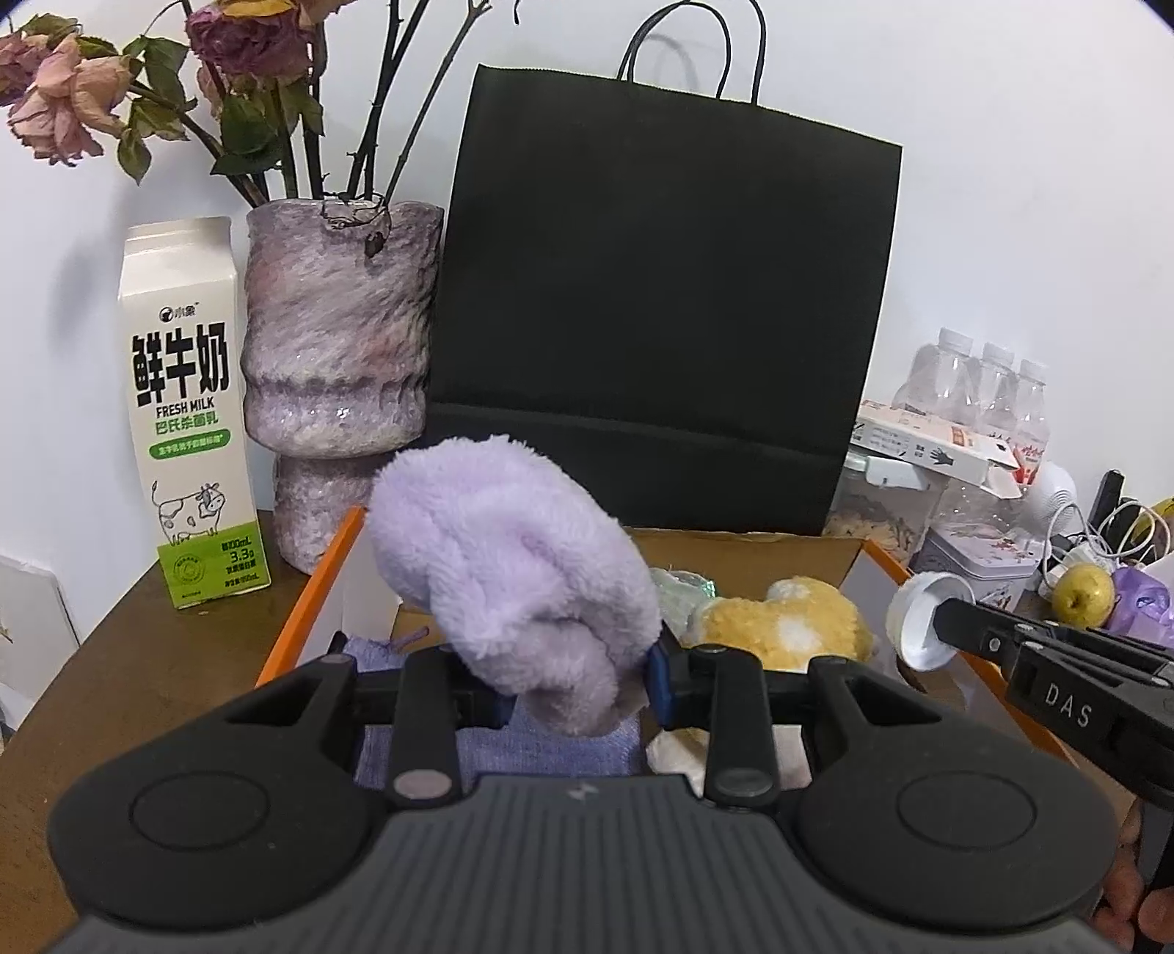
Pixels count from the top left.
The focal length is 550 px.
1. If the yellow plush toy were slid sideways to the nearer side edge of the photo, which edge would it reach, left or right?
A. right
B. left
A. right
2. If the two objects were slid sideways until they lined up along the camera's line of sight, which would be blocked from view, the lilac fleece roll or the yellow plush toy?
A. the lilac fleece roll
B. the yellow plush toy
B. the yellow plush toy
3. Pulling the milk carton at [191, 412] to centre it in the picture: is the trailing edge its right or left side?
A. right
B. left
B. left
